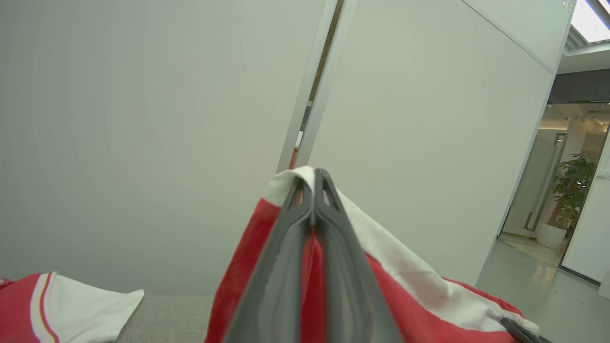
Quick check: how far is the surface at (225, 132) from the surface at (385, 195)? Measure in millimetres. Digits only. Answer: 537
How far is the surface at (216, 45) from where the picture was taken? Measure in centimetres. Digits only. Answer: 53.2
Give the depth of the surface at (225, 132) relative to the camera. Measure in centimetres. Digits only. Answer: 57.9
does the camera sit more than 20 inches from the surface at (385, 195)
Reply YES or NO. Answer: YES
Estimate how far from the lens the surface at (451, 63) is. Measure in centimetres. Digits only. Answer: 76.6
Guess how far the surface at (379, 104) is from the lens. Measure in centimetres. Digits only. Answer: 70.6
